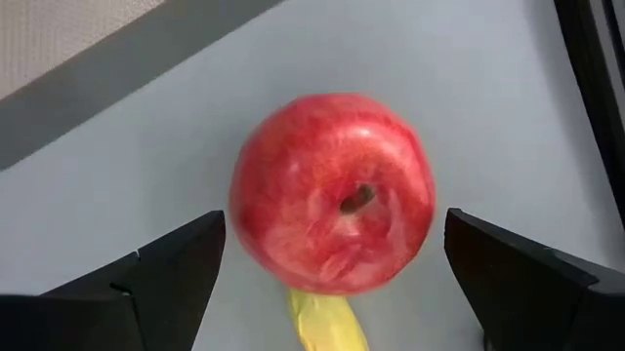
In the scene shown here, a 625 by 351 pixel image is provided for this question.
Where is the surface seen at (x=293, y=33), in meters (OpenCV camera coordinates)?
(-0.008, -0.067, 0.152)

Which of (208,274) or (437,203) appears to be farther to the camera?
(437,203)

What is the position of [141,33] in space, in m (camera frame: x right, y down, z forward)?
(-0.075, -0.061, 0.139)

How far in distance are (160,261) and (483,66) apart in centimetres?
18.3

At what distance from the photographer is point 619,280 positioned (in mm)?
64

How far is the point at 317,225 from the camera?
9.9 centimetres

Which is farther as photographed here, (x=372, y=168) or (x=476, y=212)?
(x=476, y=212)

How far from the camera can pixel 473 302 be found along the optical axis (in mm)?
93

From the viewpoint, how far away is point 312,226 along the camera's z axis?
9.9cm

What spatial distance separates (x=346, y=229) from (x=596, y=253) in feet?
0.710

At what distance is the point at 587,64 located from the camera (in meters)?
0.180

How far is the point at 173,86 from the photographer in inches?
5.73

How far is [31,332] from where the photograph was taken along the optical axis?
39mm

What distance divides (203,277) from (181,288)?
0.012m

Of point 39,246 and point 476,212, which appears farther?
point 476,212

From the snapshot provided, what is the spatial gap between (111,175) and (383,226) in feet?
0.411

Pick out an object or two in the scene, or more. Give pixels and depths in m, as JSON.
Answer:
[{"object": "apple", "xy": [332, 190], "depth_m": 0.097}]

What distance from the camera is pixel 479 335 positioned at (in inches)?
8.17
